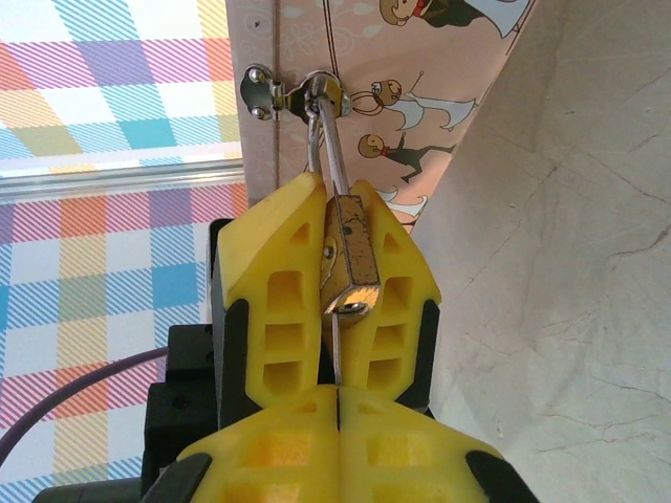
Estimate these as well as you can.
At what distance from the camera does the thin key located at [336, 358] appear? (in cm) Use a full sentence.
In camera coordinates, the thin key located at [336, 358] has a depth of 12.1 centimetres.
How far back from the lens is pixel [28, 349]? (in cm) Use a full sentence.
Pixel [28, 349] appears at a camera distance of 75.6 centimetres.
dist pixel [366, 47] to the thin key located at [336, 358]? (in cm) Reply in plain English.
Straight-line distance, pixel [366, 47] to the thin key located at [336, 358]: 9.6 centimetres.
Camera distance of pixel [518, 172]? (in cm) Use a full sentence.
The camera sees pixel [518, 172] at a depth of 20.2 centimetres.
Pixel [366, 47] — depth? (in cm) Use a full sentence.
Pixel [366, 47] appears at a camera distance of 12.9 centimetres.
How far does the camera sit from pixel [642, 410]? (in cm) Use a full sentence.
The distance between the lens and pixel [642, 410] is 15.0 centimetres.
